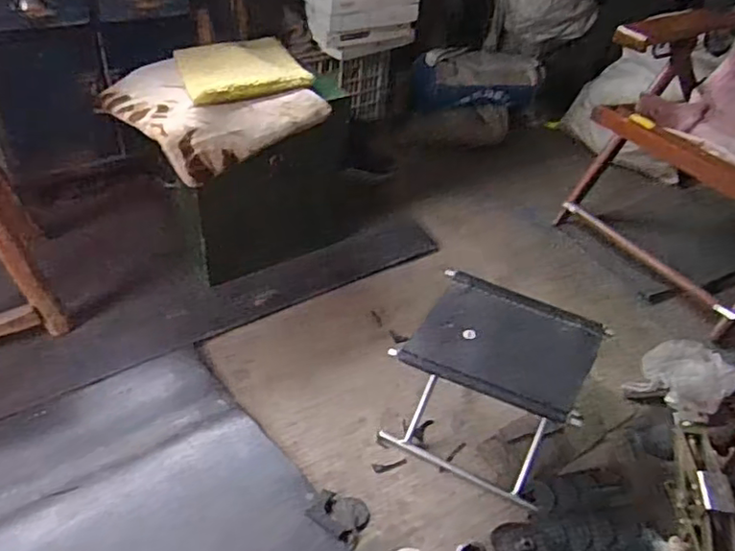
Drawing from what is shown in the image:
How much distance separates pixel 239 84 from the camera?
42.05 inches

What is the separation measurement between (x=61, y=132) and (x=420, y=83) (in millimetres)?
859

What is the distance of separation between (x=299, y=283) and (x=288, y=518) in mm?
510

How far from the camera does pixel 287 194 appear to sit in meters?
1.235

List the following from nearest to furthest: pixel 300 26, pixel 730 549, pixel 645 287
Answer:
1. pixel 730 549
2. pixel 645 287
3. pixel 300 26

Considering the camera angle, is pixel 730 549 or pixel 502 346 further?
pixel 502 346

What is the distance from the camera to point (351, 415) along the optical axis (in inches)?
41.73

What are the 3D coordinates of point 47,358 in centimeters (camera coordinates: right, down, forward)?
(-56.0, 14.5, 108.2)

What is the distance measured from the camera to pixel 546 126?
1612 mm

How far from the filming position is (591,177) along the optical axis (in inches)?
51.88

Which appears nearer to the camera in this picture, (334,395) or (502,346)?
(502,346)

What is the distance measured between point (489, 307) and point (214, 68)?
26.24 inches

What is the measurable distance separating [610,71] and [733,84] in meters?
0.293

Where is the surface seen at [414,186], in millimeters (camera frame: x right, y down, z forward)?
(127, -238, 1651)

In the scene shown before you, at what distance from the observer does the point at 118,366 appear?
1120 mm

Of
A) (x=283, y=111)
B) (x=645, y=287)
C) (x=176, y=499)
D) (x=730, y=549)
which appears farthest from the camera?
(x=645, y=287)

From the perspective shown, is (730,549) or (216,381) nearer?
(730,549)

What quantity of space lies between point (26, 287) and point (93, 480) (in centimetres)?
36.6

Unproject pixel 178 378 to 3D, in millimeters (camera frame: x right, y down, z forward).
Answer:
(-339, 185, 1110)

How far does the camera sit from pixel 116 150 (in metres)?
1.368

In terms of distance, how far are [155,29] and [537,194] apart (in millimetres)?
929

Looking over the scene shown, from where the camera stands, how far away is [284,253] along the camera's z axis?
1.263 metres

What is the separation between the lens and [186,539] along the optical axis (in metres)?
0.856
